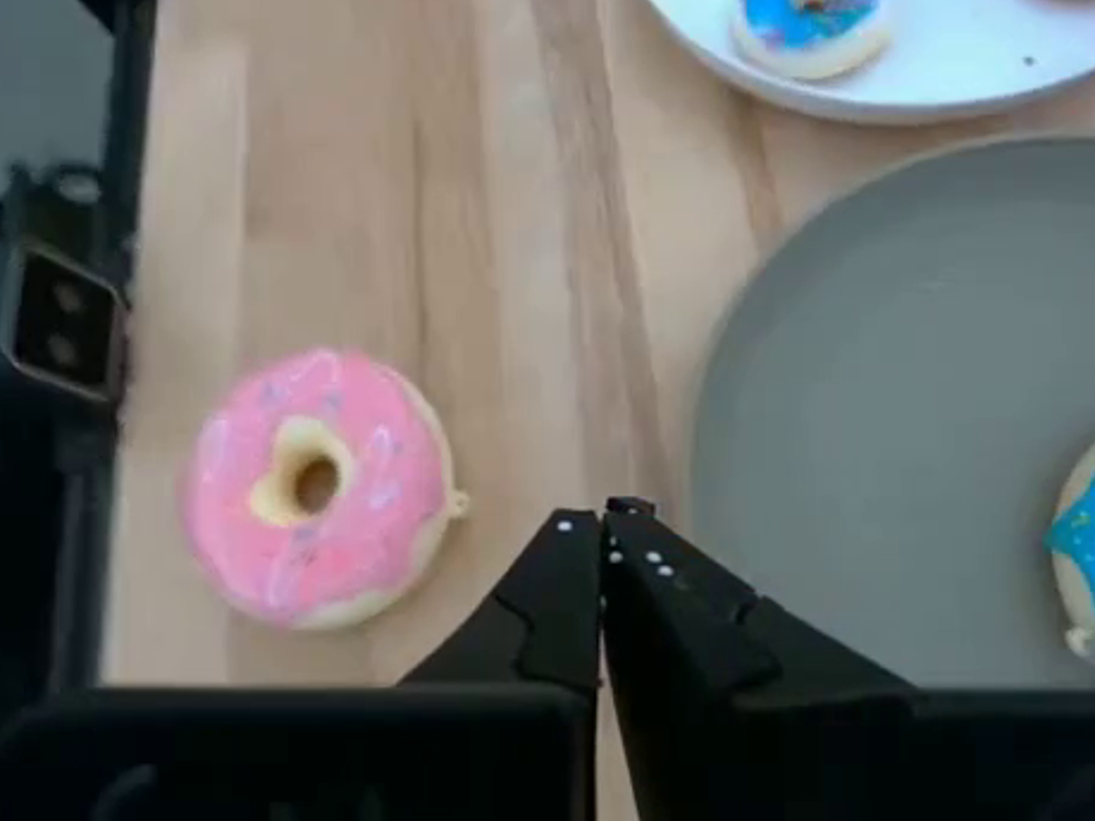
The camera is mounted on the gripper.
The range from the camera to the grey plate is 216mm.
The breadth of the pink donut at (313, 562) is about 78mm.
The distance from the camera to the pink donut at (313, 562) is 208mm.
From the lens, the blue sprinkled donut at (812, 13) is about 241mm away.
